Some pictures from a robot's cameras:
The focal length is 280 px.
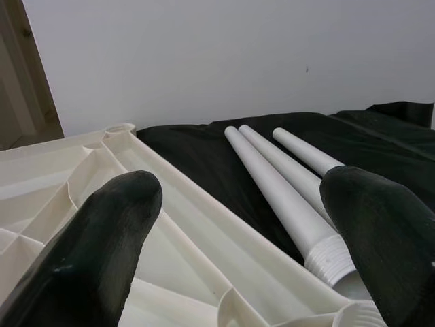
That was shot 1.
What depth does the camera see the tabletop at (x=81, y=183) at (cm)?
36.3
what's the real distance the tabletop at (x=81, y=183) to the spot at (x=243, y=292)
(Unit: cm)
25.9
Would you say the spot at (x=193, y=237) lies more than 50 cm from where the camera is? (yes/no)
no
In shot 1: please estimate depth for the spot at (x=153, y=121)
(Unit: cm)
59.2
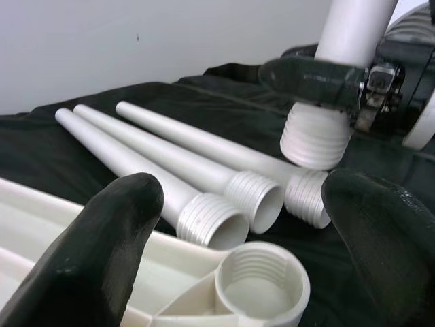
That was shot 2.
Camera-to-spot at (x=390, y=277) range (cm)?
6.8
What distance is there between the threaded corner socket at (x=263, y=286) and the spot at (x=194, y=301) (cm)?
4.7
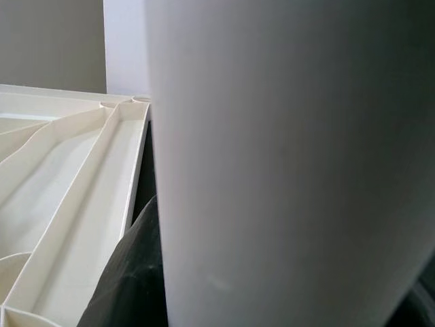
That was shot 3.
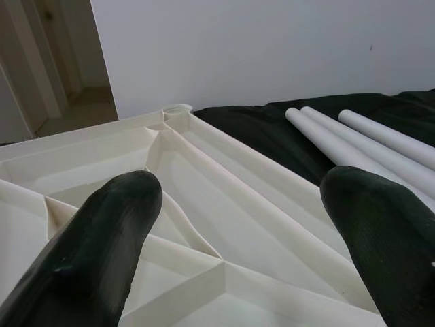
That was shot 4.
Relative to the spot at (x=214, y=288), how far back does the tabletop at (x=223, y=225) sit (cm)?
6.9
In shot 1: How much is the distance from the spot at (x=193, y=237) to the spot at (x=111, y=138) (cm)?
30.0
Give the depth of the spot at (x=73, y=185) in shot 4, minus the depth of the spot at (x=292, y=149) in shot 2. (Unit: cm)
11.7
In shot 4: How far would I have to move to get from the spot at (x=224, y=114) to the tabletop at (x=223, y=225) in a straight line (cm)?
29.2
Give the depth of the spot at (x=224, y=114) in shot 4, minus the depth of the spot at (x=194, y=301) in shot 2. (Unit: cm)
35.4
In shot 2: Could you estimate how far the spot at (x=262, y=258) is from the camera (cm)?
18.4
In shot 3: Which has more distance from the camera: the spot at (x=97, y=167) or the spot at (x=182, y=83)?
spot at (x=97, y=167)
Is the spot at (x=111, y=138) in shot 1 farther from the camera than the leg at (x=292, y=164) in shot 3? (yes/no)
yes
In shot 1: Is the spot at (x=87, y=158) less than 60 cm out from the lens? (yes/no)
yes
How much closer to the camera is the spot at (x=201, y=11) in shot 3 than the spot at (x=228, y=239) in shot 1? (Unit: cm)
21.8
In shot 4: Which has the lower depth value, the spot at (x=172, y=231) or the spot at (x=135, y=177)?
spot at (x=135, y=177)
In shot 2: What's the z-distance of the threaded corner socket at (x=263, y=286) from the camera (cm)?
18.1
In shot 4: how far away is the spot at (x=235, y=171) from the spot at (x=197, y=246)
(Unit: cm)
15.2
